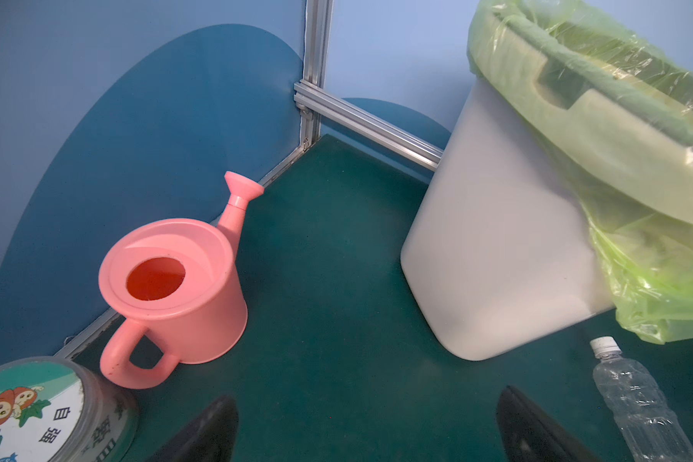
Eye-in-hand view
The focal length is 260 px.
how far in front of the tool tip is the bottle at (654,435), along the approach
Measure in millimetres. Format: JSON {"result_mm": 119}
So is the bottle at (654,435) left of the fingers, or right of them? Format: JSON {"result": "right"}
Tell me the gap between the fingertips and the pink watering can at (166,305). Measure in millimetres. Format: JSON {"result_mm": 182}
